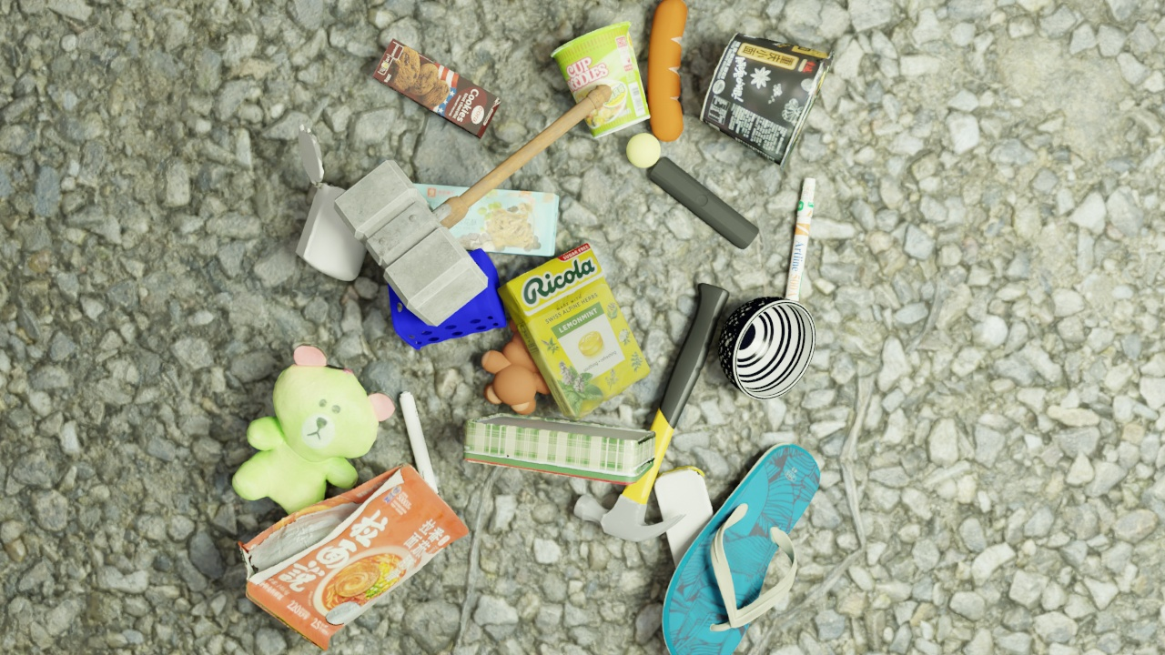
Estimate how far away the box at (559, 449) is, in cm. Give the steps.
Edges: (464, 435), (653, 461)
Actual size parallel to the image plane ≈ 21.9 cm
Apparent size = sqrt((653 - 464)^2 + (461 - 435)^2) = 191 px
Focal length ≈ 840 px
Distance = focal length * actual size / apparent size = 840 * 21.9 / 191 = 96.3 cm
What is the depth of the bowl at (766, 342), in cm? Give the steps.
Edges: (766, 296), (766, 399)
Actual size parallel to the image plane ≈ 12.1 cm
Apparent size = 399 - 296 = 103 px
Distance = focal length * actual size / apparent size = 840 * 12.1 / 103 = 98.7 cm
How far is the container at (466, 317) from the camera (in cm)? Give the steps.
Edges: (390, 313), (499, 284)
Actual size parallel to the image plane ≈ 13.2 cm
Apparent size = sqrt((499 - 390)^2 + (313 - 284)^2) = 113 px
Distance = focal length * actual size / apparent size = 840 * 13.2 / 113 = 98.1 cm
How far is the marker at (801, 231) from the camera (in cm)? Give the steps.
Edges: (810, 177), (790, 300)
Actual size parallel to the image plane ≈ 14.9 cm
Apparent size = sqrt((810 - 790)^2 + (300 - 177)^2) = 125 px
Distance = focal length * actual size / apparent size = 840 * 14.9 / 125 = 100.1 cm
